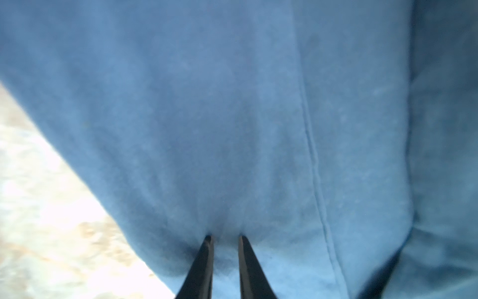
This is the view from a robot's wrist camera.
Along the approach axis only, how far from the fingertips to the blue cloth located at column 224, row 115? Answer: 0.4 in
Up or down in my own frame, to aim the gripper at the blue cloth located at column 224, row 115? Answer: up
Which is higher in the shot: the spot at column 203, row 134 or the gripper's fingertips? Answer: the spot at column 203, row 134
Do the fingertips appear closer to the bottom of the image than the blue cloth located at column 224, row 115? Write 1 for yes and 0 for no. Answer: 1
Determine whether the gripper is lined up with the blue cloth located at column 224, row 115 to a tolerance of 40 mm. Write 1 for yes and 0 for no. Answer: 0
